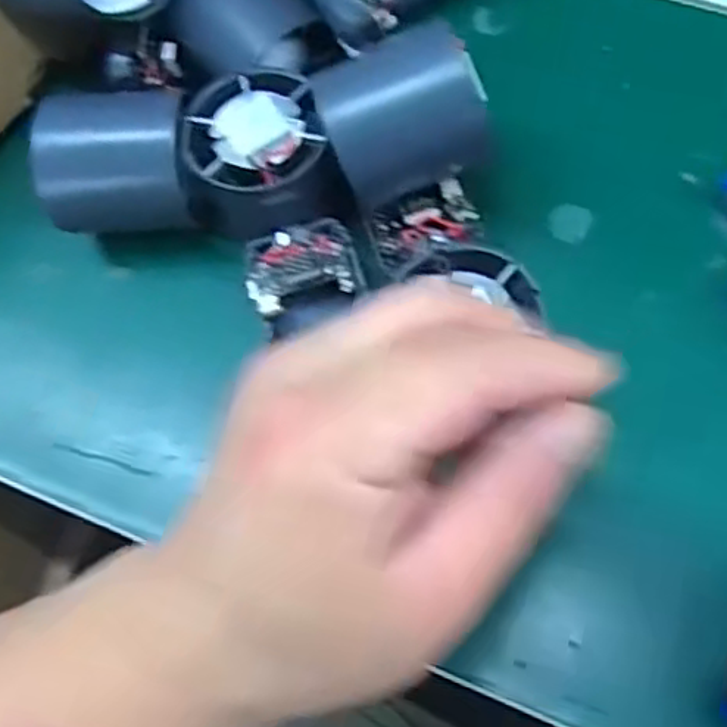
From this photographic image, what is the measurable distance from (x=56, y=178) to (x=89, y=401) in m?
0.09

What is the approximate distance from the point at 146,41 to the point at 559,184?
178 millimetres

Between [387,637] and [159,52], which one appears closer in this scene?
[387,637]

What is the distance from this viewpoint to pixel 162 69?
36.9cm

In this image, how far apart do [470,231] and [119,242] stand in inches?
5.87

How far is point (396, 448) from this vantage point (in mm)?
187

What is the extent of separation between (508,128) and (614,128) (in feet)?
0.15

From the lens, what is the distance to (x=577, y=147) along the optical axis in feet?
1.18

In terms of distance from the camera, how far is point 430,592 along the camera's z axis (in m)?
0.20

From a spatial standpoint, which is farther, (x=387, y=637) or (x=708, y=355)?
(x=708, y=355)

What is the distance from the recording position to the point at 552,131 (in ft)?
1.19

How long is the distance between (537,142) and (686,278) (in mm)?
84

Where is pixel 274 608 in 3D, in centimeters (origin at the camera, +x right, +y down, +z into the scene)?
(-1.8, 5.1, 19.3)

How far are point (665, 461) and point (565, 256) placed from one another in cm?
9.2

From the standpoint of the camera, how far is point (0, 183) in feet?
1.27

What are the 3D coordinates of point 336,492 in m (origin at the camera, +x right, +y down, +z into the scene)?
(-0.005, 0.026, 0.185)

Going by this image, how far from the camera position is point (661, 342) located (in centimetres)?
34.9

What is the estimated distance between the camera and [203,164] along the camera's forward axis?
1.054 ft

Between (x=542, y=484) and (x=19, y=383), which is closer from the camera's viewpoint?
(x=542, y=484)

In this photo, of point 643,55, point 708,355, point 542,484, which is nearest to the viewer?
point 542,484

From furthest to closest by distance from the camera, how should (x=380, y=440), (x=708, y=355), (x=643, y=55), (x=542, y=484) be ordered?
(x=643, y=55)
(x=708, y=355)
(x=542, y=484)
(x=380, y=440)

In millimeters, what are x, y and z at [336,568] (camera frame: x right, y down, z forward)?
(-5, 42, 188)

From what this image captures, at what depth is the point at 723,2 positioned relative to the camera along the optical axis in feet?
1.24
